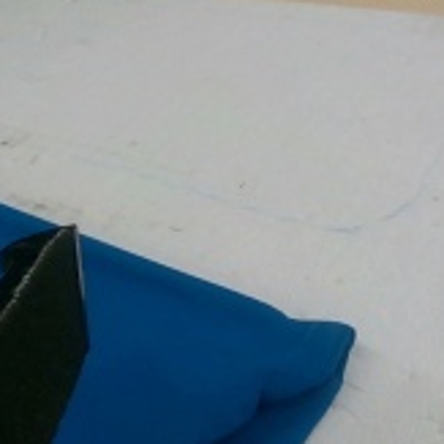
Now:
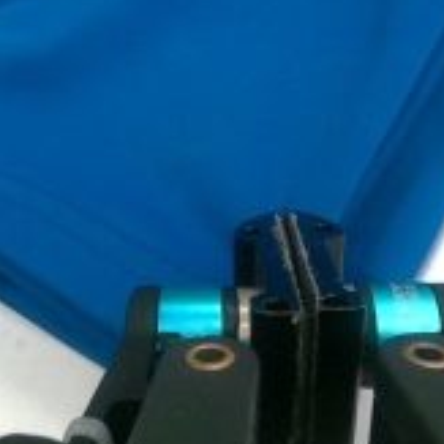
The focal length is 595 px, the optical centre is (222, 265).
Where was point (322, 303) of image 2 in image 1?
on the gripper
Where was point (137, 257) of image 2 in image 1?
out of view
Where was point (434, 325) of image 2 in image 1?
on the gripper
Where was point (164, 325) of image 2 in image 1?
on the gripper
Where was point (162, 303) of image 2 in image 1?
on the gripper
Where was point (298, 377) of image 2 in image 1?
on the gripper
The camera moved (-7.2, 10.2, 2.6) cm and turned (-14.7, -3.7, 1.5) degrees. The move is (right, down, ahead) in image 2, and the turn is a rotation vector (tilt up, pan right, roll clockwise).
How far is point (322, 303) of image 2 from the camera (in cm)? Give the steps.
Same point in image 1: it moves with the camera, so can't triangulate
Estimated depth ~ 8.4 cm
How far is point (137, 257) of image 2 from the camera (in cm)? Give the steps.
Same point in image 1: out of view, so can't triangulate
Estimated depth ~ 16.5 cm
